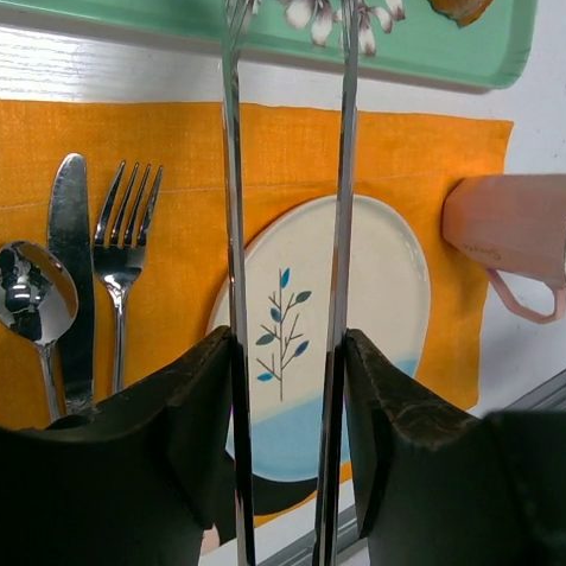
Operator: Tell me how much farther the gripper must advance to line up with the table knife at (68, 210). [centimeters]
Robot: 7.9 centimeters
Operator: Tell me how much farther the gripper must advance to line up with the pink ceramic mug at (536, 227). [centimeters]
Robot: 15.7 centimeters
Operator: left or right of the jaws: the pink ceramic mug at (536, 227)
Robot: right
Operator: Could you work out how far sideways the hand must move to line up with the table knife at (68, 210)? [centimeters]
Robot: left: 10.5 centimeters
